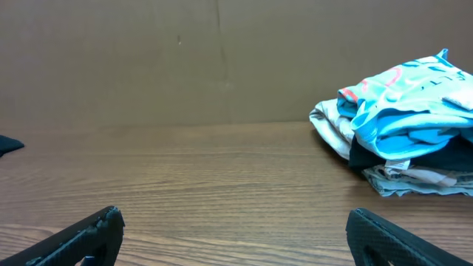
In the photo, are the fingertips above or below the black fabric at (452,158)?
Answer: Below.
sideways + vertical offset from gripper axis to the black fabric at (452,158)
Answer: Right 26.4 cm, then down 7.8 cm.
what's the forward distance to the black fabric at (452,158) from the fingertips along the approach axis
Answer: Around 17.9 cm.
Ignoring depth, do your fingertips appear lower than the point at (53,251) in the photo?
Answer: No.
